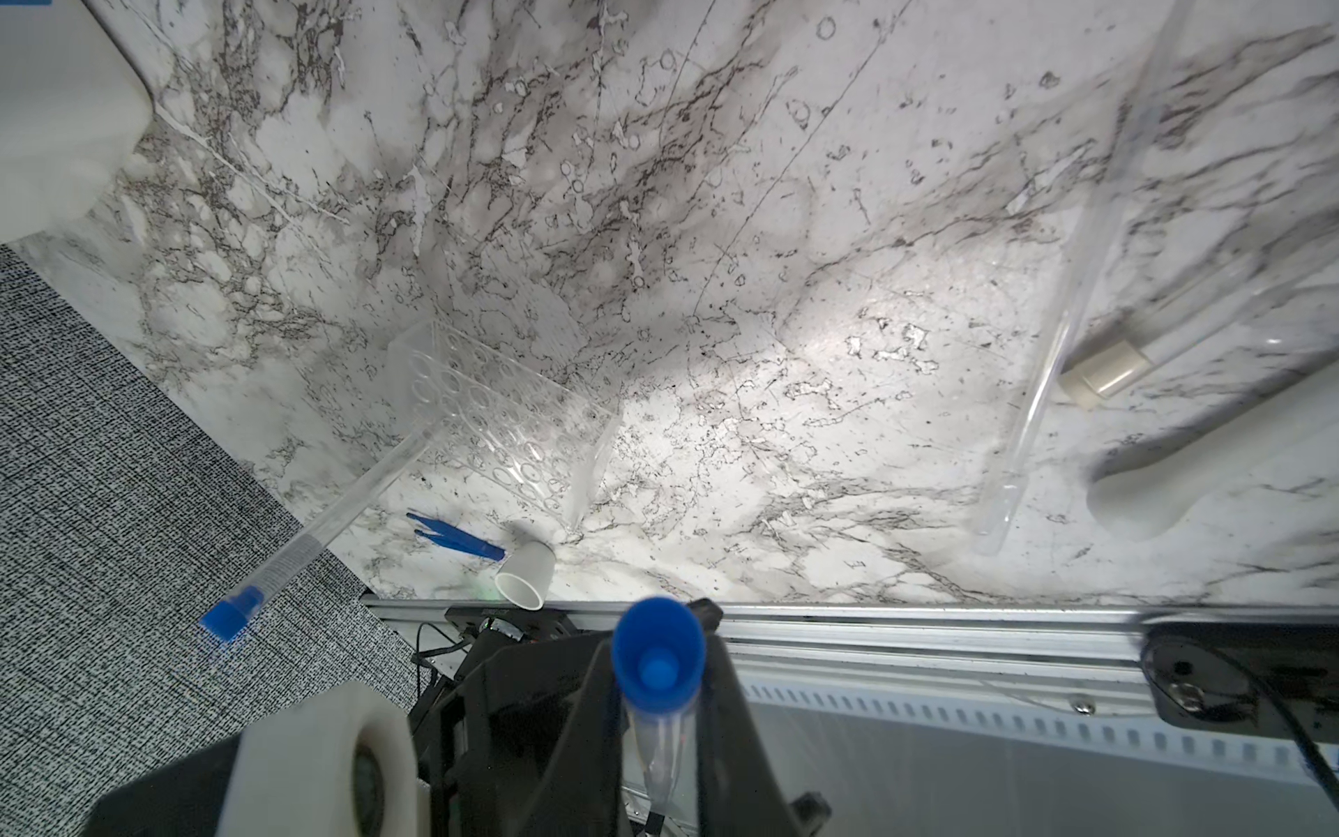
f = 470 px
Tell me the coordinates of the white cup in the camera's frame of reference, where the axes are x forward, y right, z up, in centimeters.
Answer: (36.2, -9.9, -12.7)
